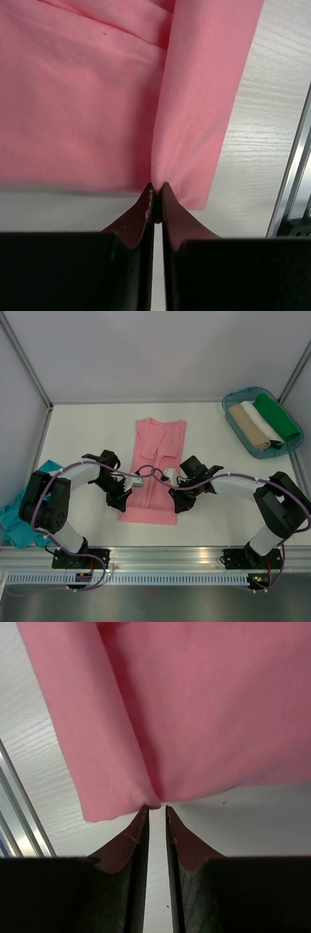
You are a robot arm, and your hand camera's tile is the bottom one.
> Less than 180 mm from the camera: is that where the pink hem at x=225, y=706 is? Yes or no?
yes
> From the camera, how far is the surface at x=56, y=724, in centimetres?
16.4 cm
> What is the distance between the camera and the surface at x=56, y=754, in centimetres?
19.3 cm
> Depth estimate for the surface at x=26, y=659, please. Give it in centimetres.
17.9 cm
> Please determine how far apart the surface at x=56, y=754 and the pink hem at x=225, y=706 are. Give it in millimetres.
129 mm
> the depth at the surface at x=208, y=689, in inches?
5.2 in
